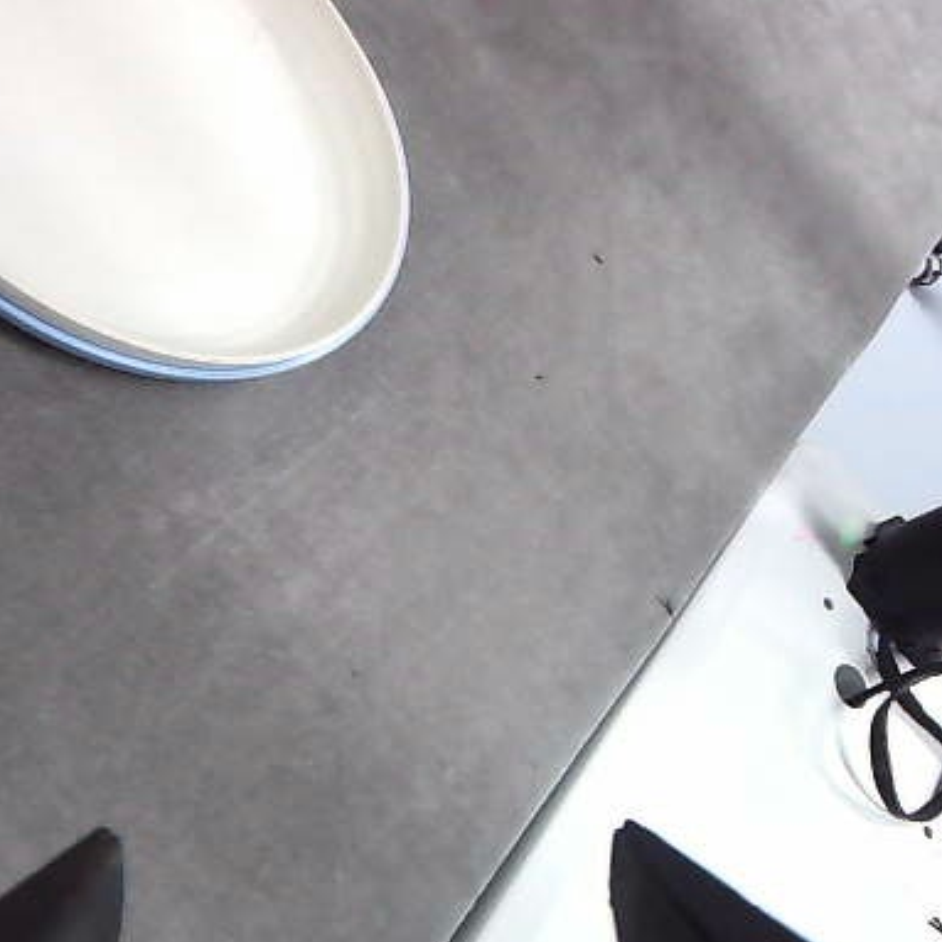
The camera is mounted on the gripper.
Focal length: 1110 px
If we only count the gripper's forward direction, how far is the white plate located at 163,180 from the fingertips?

approx. 300mm

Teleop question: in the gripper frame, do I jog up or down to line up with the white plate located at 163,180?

up

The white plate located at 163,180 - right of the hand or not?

no

